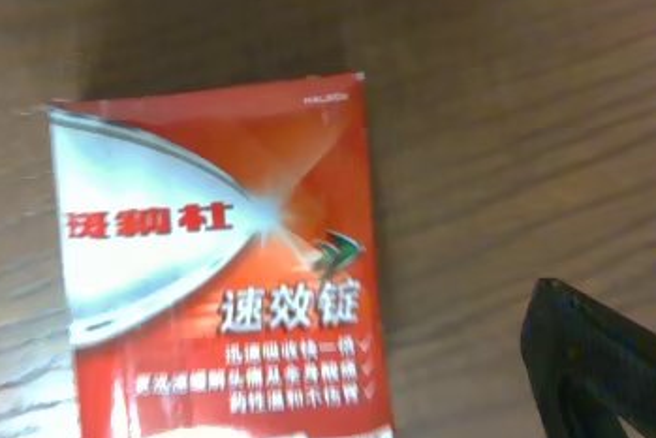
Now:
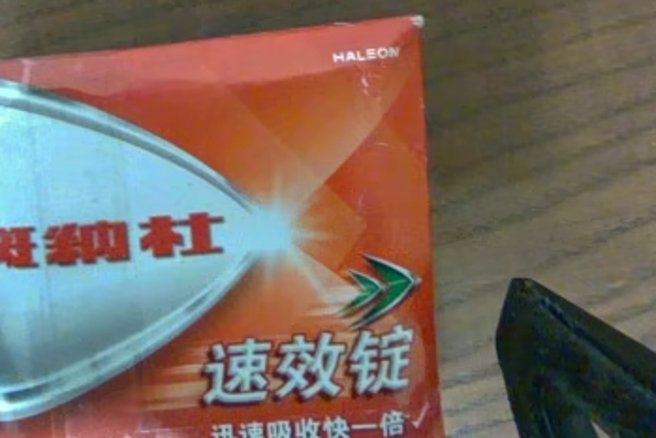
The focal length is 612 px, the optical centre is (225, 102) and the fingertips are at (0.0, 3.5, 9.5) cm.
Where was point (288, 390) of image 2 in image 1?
[276, 322]
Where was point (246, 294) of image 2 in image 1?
[248, 256]
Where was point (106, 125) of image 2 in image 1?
[157, 144]
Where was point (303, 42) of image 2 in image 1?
[285, 90]
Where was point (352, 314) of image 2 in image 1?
[318, 270]
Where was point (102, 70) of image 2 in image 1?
[156, 108]
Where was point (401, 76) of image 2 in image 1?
[349, 112]
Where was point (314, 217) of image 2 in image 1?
[293, 205]
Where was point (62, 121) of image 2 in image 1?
[129, 141]
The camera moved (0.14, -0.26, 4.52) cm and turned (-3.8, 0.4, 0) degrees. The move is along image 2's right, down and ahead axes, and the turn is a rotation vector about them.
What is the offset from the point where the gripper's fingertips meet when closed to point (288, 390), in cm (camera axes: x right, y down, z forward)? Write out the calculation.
Match in image 1: (276, 322)
Lens distortion: small
With the camera's turn undone = (276, 322) rotated by (3.8, -0.4, 0) degrees = (271, 277)
Shift in y = 277 - 390 = -113 px
Pixels from centre = 277 - 102 = 175 px
Depth = (focal length * move down - pixels from centre * move ahead) / shift = (612 * (-0.26) - 175 * 4.52) / (-113) = (-159.12 - 791) / (-113) = -950.12 / (-113) = 8.4 cm
Right of the camera = (x - centre x) * depth / focal length = (288 - 225) * 8.4 / 612 = 0.9 cm
Down from the camera = (y - centre y) * depth / focal length = (390 - 102) * 8.4 / 612 = 4.0 cm
Offset = (right, down, depth) - fingertips = (0.9, 4.0, 8.4) - (0.0, 3.5, 9.5) = (0.9, 0.5, -1.1) cm
Between the fingers? yes
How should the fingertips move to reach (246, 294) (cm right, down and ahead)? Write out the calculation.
Match in image 1: (248, 256)
Lens distortion: small
With the camera's turn undone = (248, 256) rotated by (3.8, -0.4, 0) degrees = (243, 213)
Shift in y = 213 - 294 = -81 px
Pixels from centre = 213 - 102 = 111 px
Depth = (focal length * move down - pixels from centre * move ahead) / shift = (612 * (-0.26) - 111 * 4.52) / (-81) = (-159.12 - 501.72) / (-81) = -660.84 / (-81) = 8.2 cm
Right of the camera = (x - centre x) * depth / focal length = (246 - 225) * 8.2 / 612 = 0.3 cm
Down from the camera = (y - centre y) * depth / focal length = (294 - 102) * 8.2 / 612 = 2.6 cm
Offset = (right, down, depth) - fingertips = (0.3, 2.6, 8.2) - (0.0, 3.5, 9.5) = (0.3, -0.9, -1.3) cm
Between the fingers? maybe
